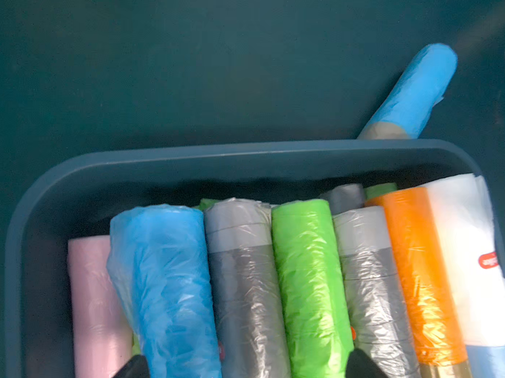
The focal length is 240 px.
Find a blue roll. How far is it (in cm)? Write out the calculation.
Position in the image: (167, 293)
Opposite edges: (128, 319), (213, 309)
Span in pixels = √((213 - 128)² + (319 - 309)²) = 86 px
Real span ≈ 4.5 cm
Distance = focal length × real span / span in pixels = 240 × 4.5 / 86 = 12.6 cm
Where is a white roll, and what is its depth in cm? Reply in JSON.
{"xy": [465, 266], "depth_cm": 17.6}
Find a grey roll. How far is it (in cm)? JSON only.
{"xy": [243, 285], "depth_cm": 14.4}
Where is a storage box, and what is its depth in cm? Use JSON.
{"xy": [239, 150], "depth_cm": 16.0}
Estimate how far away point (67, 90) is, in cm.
21.3
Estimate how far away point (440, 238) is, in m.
0.183
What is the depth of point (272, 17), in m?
0.265
